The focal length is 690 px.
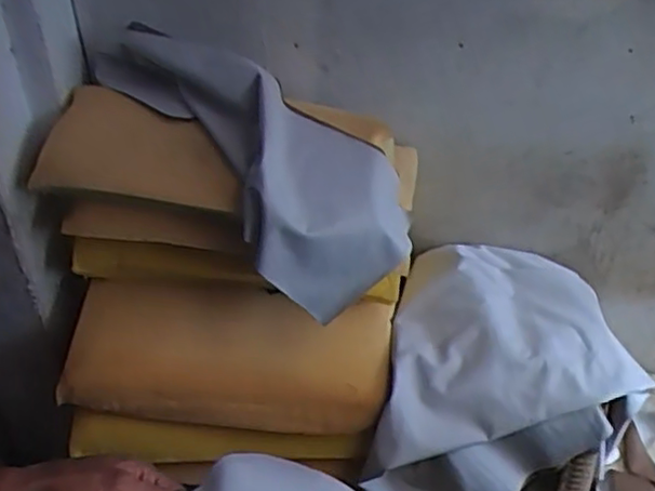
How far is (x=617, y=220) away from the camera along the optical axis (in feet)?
3.723

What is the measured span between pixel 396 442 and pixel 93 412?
0.454 metres

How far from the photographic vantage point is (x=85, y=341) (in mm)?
1041

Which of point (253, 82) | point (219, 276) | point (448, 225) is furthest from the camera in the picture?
point (448, 225)

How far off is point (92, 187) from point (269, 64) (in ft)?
1.101

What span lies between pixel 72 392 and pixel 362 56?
674 mm

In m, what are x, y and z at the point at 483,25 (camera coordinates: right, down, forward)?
(0.221, -0.311, 0.976)

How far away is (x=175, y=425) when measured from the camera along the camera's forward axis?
3.408 ft

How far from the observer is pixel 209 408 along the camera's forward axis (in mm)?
1039

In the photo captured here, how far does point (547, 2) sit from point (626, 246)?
0.453 meters

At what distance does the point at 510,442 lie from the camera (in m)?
1.018

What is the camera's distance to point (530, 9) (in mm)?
936

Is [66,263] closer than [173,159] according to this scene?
No

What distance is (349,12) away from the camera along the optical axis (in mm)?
1026

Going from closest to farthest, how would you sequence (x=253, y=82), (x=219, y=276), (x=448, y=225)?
(x=253, y=82)
(x=219, y=276)
(x=448, y=225)

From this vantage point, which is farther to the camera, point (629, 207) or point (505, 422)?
point (629, 207)

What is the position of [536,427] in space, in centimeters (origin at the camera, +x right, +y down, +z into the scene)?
(30.5, 26.6, 100.6)

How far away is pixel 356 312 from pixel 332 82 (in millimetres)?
355

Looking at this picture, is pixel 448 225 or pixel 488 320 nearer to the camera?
pixel 488 320

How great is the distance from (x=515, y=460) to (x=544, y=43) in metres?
0.607

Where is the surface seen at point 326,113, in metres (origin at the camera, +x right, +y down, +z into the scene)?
(-0.001, -0.191, 0.997)

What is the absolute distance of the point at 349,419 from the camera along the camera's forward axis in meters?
1.022

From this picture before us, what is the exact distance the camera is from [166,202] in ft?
3.101
